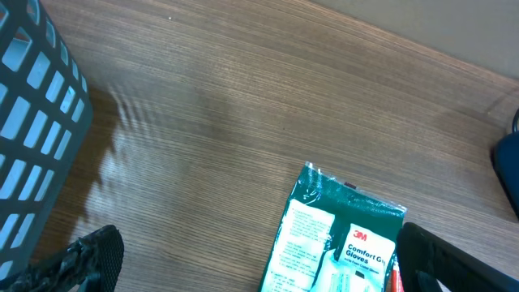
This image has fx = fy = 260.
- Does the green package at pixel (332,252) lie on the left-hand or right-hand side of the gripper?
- In the photo, the green package at pixel (332,252) is found to the right of the gripper.
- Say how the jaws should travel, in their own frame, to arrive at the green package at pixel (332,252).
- The fingertips will meet the green package at pixel (332,252) after a gripper-frame move of 7.8cm to the right, 15.4cm down and 13.2cm forward.
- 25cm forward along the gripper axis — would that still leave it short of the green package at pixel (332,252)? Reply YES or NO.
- NO
